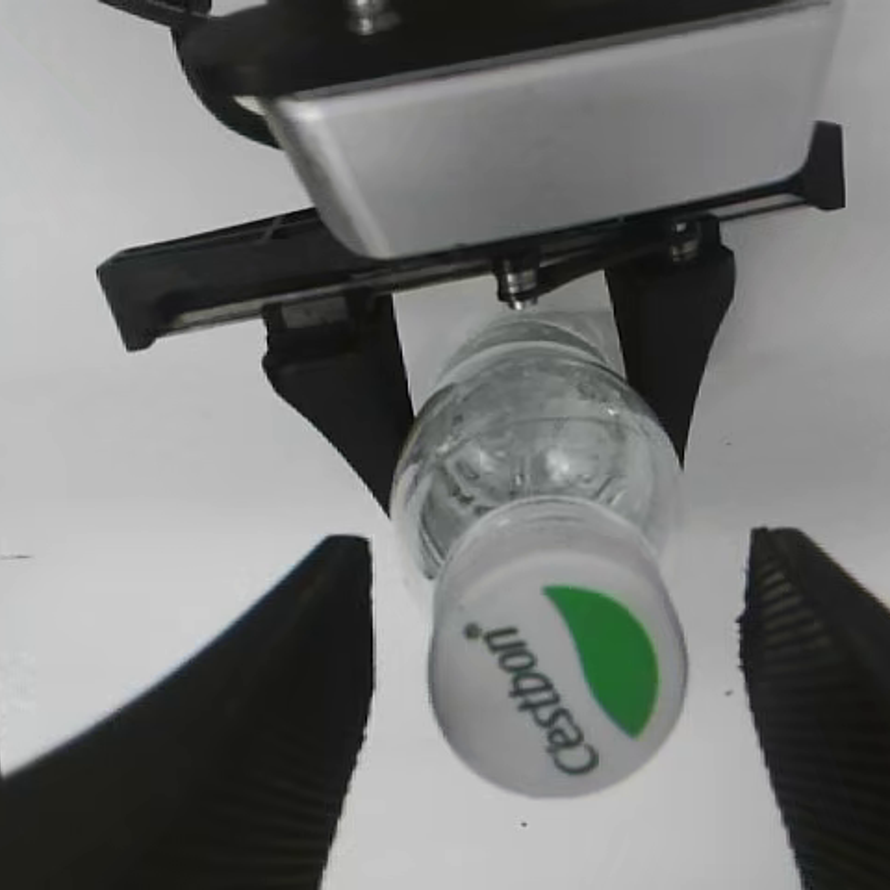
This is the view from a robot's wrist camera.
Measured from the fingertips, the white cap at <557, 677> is 0.7 in away.
